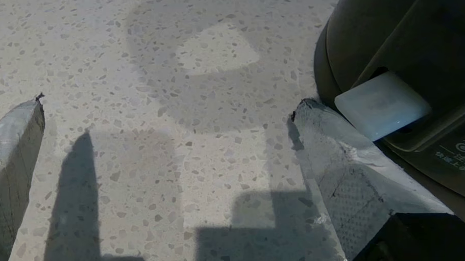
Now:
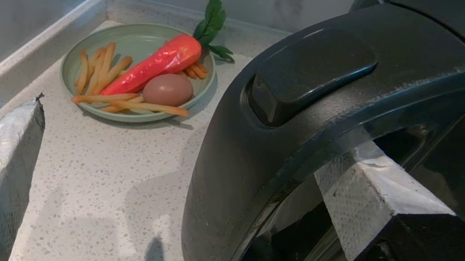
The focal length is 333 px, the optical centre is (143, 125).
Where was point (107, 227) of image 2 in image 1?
[94, 48]
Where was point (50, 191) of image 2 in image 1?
[1, 16]
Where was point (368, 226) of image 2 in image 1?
on the gripper
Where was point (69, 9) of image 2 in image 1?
out of view
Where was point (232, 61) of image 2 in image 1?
out of view
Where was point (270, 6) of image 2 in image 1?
out of view
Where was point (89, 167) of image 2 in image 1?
out of view
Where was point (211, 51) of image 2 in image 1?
out of view
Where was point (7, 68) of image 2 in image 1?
out of view
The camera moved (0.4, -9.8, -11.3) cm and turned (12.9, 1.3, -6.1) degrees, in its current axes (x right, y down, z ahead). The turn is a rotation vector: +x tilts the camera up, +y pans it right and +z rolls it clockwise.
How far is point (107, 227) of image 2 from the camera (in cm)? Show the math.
In image 1: (94, 48)
Lens distortion: small
With the camera's turn undone = (94, 48) rotated by (-12.9, -1.3, 6.1) degrees = (92, 119)
Shift in y = 119 - 227 = -108 px
Pixels from centre = 119 - 125 = -6 px
Depth = (focal length * move down - pixels from centre * move ahead) / shift = (333 * (-9.8) - (-6) * (-11.3)) / (-108) = (-3263.4 - 67.8) / (-108) = -3331.2 / (-108) = 30.8 cm
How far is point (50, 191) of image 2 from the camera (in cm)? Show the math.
In image 1: (1, 16)
Lens distortion: small
With the camera's turn undone = (1, 16) rotated by (-12.9, -1.3, 6.1) degrees = (7, 80)
Shift in y = 80 - 191 = -111 px
Pixels from centre = 80 - 125 = -45 px
Depth = (focal length * move down - pixels from centre * move ahead) / shift = (333 * (-9.8) - (-45) * (-11.3)) / (-111) = (-3263.4 - 508.5) / (-111) = -3771.9 / (-111) = 34.0 cm
